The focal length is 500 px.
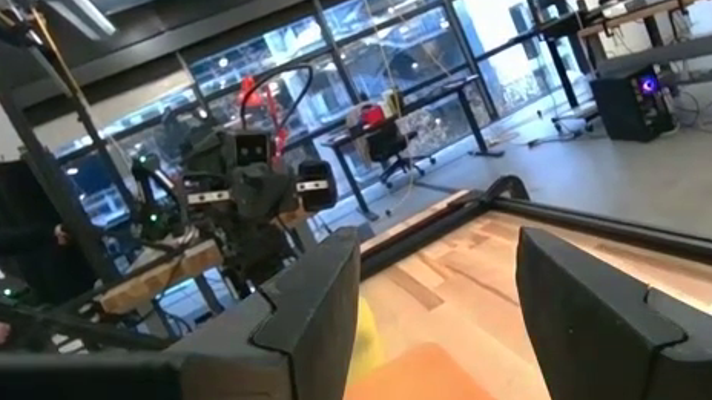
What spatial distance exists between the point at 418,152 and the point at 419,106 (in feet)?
1.282

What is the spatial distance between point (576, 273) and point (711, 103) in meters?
3.953

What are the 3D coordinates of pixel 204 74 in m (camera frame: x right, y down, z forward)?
(-1.172, -0.987, 3.961)

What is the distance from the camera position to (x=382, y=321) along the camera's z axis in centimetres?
62.2

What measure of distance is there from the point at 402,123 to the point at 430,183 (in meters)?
0.556

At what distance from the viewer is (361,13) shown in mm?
4082

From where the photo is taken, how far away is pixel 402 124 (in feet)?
13.689

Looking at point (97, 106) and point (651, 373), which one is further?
point (97, 106)

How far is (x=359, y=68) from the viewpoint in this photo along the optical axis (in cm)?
411.5

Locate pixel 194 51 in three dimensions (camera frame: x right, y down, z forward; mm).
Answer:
(-1250, -1160, 3934)

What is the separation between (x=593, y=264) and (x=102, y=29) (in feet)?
14.243

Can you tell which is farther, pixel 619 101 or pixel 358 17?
pixel 358 17

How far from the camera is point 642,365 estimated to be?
0.060 meters

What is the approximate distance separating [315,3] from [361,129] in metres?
1.085

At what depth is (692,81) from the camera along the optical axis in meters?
3.067

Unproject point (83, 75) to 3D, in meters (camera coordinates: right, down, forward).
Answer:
(-2.016, -0.929, 3.833)

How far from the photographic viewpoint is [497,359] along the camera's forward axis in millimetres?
453

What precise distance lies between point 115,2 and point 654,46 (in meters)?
3.853

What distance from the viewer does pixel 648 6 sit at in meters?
2.740

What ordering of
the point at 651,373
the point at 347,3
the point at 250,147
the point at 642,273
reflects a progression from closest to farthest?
the point at 651,373 < the point at 642,273 < the point at 250,147 < the point at 347,3

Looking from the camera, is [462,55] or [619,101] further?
[462,55]

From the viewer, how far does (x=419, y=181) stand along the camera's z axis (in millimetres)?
4266

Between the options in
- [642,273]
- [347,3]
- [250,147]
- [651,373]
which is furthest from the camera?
[347,3]
